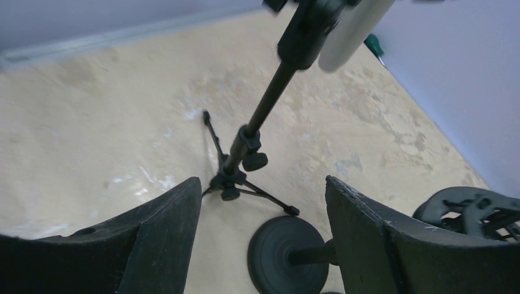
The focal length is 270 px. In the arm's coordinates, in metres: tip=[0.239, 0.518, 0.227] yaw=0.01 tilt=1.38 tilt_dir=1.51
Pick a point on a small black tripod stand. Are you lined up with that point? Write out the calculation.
Small black tripod stand: pixel (313, 22)
Where the gripper would land if lowered vertically: (206, 260)
Gap right in the image ≈ 0.001 m
Gap up in the image ≈ 0.058 m
Image right, in the arm's axes = (cos(yaw), sin(yaw)) = (cos(0.01), sin(0.01)) = (1.000, 0.010)
Image up, in the arm's axes = (-sin(yaw), cos(yaw)) = (-0.010, 1.000)
Move = gap right · image right + gap up · image up = 0.001 · (1.000, 0.010) + 0.058 · (-0.010, 1.000) = (0.000, 0.058) m
New position = tip + move = (0.239, 0.518) + (0.000, 0.058) = (0.239, 0.576) m
Distance to move = √(0.000² + 0.058²) = 0.058 m
Lined up (within 0.02 m)? 0.058 ≥ 0.02, so no
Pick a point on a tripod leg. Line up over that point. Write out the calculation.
Tripod leg: pixel (291, 211)
Where the gripper would land if lowered vertically: (206, 260)
Gap right in the image ≈ 0.106 m
Gap up in the image ≈ 0.067 m
Image right, in the arm's axes = (cos(yaw), sin(yaw)) = (cos(0.01), sin(0.01)) = (1.000, 0.010)
Image up, in the arm's axes = (-sin(yaw), cos(yaw)) = (-0.010, 1.000)
Move = gap right · image right + gap up · image up = 0.106 · (1.000, 0.010) + 0.067 · (-0.010, 1.000) = (0.105, 0.068) m
New position = tip + move = (0.239, 0.518) + (0.105, 0.068) = (0.344, 0.586) m
Distance to move = √(0.105² + 0.068²) = 0.125 m
Lined up before moving (within 0.02 m)? 0.125 ≥ 0.02, so no
